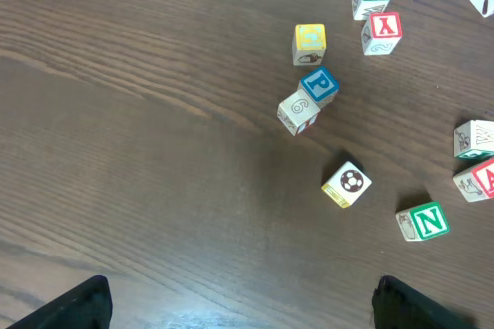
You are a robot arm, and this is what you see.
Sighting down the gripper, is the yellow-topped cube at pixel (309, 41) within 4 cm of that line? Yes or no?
No
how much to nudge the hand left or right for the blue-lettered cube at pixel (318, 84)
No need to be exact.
Right by 8 cm
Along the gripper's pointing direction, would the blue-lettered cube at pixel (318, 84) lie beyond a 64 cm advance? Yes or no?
No
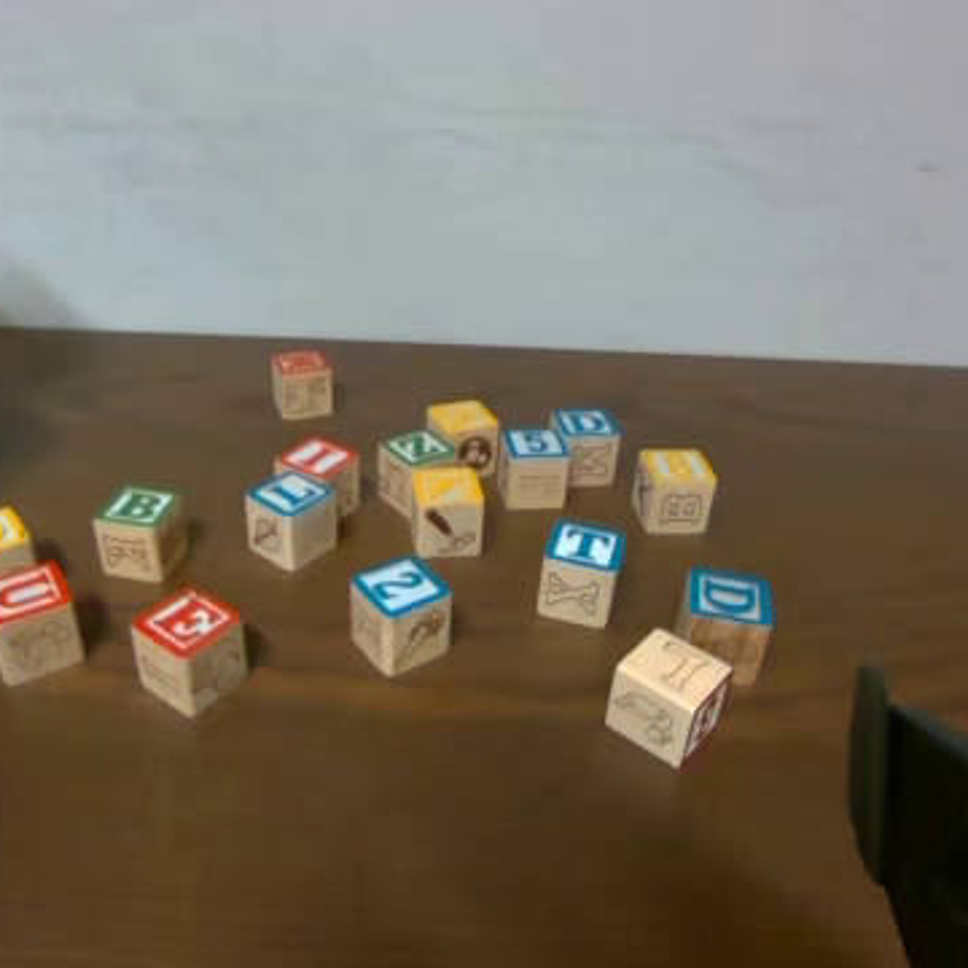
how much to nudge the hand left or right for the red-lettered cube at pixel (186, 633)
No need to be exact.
Left by 8 cm
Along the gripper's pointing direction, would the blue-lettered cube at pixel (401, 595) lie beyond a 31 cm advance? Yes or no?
No
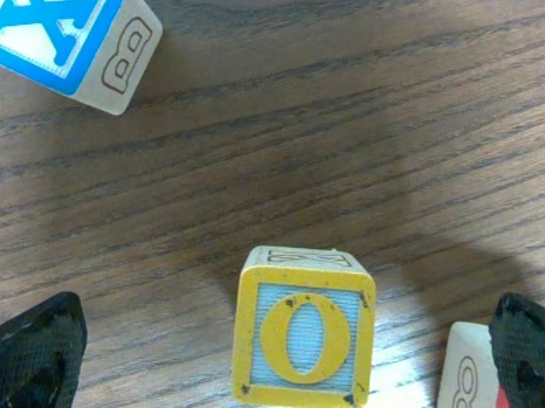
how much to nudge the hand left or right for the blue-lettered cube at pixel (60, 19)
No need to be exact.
Left by 5 cm
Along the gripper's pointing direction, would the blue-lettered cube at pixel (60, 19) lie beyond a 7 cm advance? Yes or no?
No
